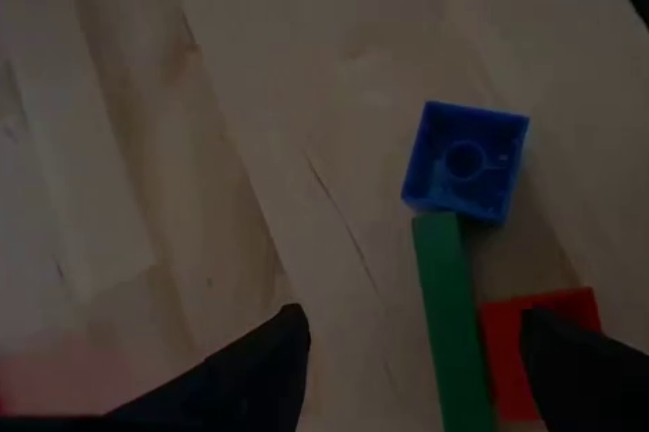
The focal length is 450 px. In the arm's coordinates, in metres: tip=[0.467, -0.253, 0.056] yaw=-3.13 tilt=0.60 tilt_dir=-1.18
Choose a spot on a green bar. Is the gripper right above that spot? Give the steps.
Green bar: pixel (457, 345)
Going straight down, the gripper lands at: (434, 332)
Gap right in the image ≈ 0.007 m
Gap up in the image ≈ -0.003 m
Image right, in the arm's axes = (cos(yaw), sin(yaw)) = (cos(-3.13), sin(-3.13)) = (-1.000, -0.012)
Image up, in the arm's axes = (-sin(yaw), cos(yaw)) = (0.012, -1.000)
Move = gap right × image right + gap up × image up = 0.007 × (-1.000, -0.012) + (-0.003) × (0.012, -1.000) = (-0.007, 0.003) m
Target = tip + move = (0.467, -0.253) + (-0.007, 0.003) = (0.460, -0.250) m
Distance to move = √((-0.007)² + 0.003²) = 0.008 m
Lined up (within 0.02 m)? 0.008 < 0.02, so yes
